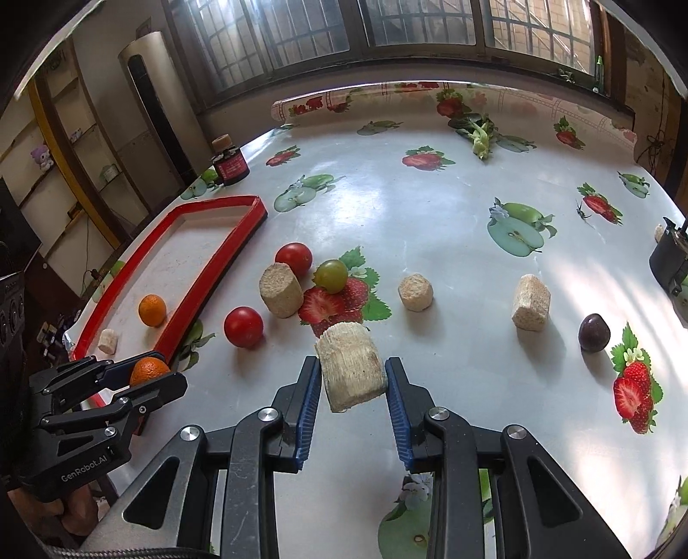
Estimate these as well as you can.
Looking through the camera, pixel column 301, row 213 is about 0.300 m away.
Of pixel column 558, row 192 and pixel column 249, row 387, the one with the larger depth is pixel column 558, row 192.
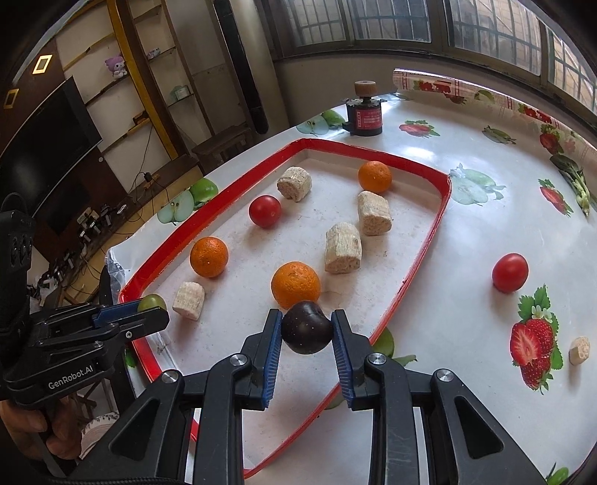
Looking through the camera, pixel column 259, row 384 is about 0.070 m away.
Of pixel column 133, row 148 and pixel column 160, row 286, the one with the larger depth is pixel column 133, row 148.
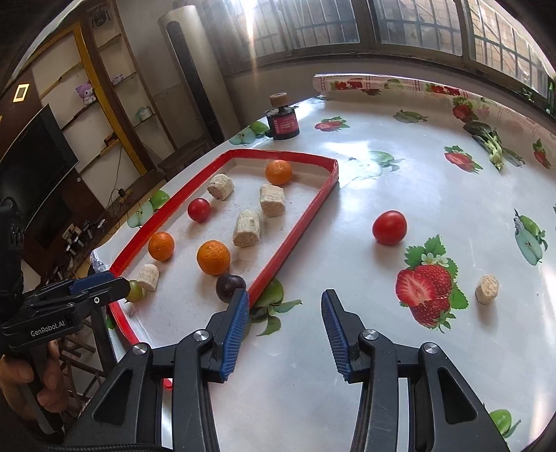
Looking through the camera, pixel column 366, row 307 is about 0.160 m away.
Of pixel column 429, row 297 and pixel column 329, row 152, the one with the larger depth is pixel column 329, row 152.
